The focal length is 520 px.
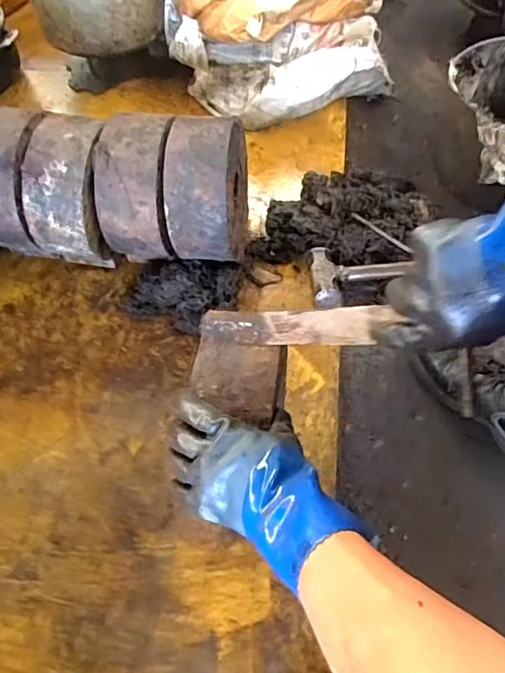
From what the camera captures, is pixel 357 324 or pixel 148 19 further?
pixel 148 19

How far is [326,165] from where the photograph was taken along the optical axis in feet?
3.250

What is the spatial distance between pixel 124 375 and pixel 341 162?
583mm

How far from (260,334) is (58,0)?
80.6 cm

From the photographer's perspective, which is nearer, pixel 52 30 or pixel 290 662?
pixel 290 662

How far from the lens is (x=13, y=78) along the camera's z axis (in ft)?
3.678

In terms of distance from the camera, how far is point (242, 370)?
0.550 metres

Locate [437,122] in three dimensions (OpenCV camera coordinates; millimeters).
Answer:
(383, -442, 1024)

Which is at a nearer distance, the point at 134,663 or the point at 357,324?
the point at 357,324

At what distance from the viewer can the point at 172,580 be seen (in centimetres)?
63.9

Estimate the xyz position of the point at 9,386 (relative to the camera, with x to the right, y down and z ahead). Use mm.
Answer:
(-350, 69, 781)

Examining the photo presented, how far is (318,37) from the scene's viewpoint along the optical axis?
1032 mm

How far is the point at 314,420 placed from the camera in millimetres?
733

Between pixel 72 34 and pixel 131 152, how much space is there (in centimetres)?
46.7

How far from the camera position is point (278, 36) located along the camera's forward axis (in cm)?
99.3

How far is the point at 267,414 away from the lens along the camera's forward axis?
52.0 cm

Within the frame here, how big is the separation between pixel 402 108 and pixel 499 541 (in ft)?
2.799

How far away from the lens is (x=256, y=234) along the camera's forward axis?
913mm

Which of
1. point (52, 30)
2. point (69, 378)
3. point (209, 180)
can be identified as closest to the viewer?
point (209, 180)

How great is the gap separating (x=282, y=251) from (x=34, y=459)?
484 mm

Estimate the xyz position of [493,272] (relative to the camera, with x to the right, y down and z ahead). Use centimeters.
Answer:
(16.2, -4.4, 33.8)

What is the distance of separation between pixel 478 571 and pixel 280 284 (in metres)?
0.495

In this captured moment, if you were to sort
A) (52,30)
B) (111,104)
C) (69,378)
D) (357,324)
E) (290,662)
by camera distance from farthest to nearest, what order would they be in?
1. (111,104)
2. (52,30)
3. (69,378)
4. (290,662)
5. (357,324)
